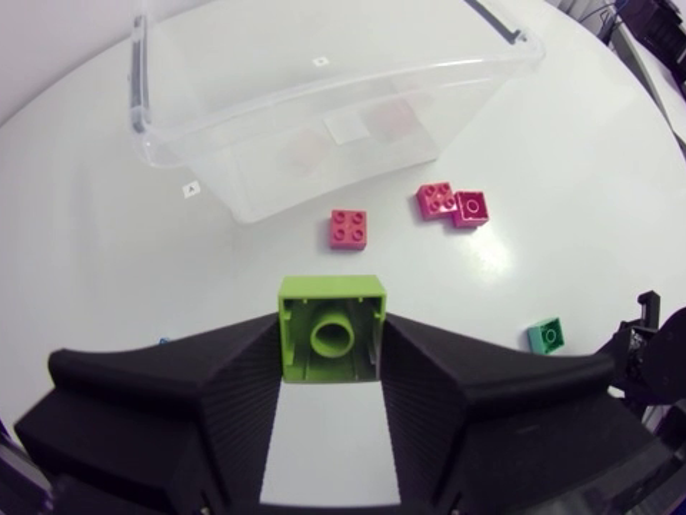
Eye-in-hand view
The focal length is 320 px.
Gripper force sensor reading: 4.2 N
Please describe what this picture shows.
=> A black two-fingered gripper holds a green toy brick above a white table on which several other toy bricks and a clear plastic bin are resting.
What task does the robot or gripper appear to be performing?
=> Picking up toy bricks
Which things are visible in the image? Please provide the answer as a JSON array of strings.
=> ["black gripper fingers", "light green toy brick", "red toy bricks", "teal toy brick", "clear plastic bin", "white table"]
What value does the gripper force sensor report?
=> 4.2 N
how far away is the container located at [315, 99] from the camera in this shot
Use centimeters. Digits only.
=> 13.9
